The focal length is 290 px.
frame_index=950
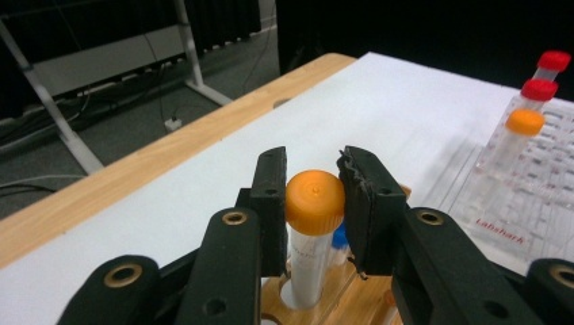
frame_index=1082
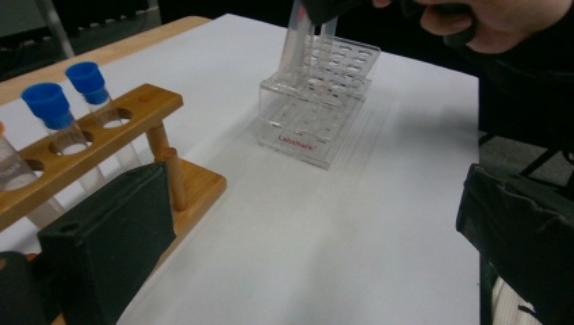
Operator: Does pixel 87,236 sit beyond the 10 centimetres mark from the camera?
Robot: no
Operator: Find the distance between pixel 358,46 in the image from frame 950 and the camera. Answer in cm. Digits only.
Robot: 124.0
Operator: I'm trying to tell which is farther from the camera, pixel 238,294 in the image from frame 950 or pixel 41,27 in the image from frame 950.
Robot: pixel 41,27 in the image from frame 950
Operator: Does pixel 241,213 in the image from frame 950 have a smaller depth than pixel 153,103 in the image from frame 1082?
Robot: yes
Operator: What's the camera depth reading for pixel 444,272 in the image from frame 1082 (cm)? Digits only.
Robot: 22.0
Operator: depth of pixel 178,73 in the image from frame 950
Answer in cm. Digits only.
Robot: 202.1
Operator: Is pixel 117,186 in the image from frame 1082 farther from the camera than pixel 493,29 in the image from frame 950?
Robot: no
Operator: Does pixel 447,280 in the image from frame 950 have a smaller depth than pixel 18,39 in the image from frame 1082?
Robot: yes
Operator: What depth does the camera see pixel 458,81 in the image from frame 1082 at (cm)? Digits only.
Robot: 46.6
